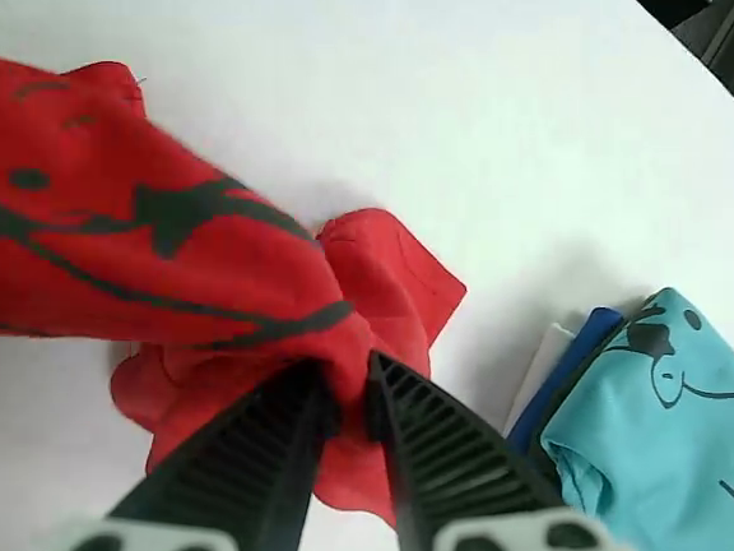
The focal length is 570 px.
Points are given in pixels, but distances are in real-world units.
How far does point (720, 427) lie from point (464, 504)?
25.0 centimetres

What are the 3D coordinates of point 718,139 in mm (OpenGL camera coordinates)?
(237, 92, -381)

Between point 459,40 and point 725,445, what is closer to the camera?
point 725,445

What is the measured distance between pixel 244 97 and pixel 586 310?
0.229 metres

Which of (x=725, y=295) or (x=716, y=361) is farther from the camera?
(x=725, y=295)

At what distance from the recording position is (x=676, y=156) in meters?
0.371

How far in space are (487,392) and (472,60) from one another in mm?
197

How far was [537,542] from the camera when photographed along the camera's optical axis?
2.87 inches

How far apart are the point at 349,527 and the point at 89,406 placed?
0.449 feet

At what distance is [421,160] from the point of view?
32.9cm

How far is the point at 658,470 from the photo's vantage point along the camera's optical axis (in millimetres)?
254

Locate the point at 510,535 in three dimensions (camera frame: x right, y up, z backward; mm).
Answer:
(19, -34, -75)

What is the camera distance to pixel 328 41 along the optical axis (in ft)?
1.076

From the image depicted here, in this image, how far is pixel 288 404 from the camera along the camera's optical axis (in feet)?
0.369

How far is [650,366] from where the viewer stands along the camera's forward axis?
0.260 m

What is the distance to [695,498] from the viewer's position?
0.867ft

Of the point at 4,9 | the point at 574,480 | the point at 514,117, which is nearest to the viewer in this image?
the point at 574,480

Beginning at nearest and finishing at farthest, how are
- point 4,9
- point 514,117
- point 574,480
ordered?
point 574,480, point 4,9, point 514,117

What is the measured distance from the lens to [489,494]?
0.086m

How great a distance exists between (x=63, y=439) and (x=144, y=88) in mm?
175

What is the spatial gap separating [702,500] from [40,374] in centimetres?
31.3

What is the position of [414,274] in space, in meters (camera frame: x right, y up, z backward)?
(0.024, 0.000, -0.290)
